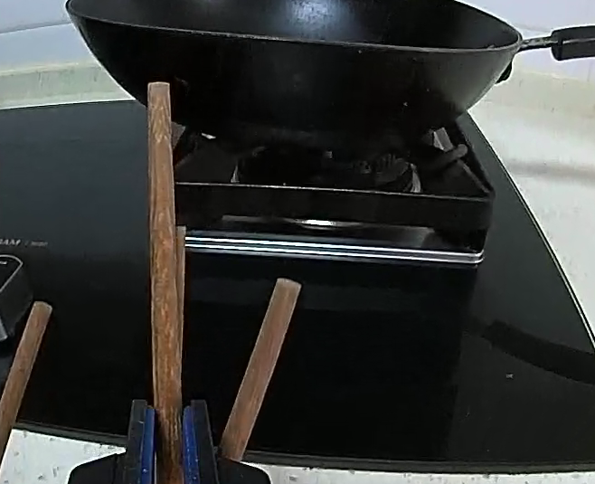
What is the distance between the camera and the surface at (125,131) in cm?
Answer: ~53.1 cm.
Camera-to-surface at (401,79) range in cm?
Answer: ~25.9 cm.
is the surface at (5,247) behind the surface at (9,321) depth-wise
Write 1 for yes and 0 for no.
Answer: 1
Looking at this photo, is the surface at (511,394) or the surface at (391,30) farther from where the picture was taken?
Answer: The surface at (391,30).
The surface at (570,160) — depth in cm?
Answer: ~52.5 cm.
